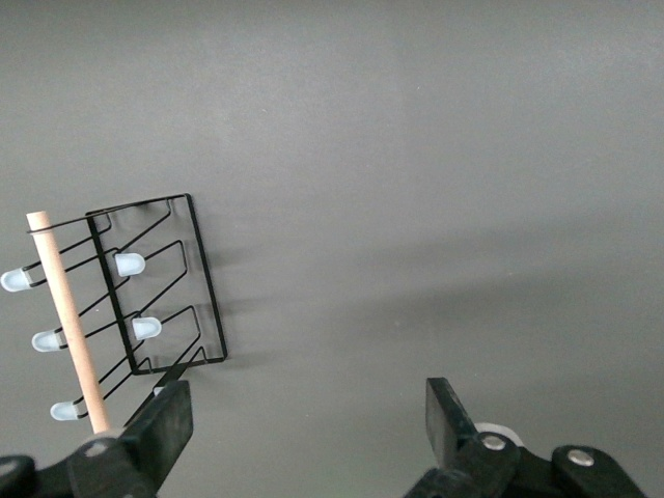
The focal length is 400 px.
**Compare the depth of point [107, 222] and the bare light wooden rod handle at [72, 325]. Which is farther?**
point [107, 222]

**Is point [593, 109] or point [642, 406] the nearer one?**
point [593, 109]

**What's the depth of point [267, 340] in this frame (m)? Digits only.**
0.536

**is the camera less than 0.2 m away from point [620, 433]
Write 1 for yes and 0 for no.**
0

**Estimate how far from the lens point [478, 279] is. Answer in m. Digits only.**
0.512

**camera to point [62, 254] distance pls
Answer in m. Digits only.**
0.515

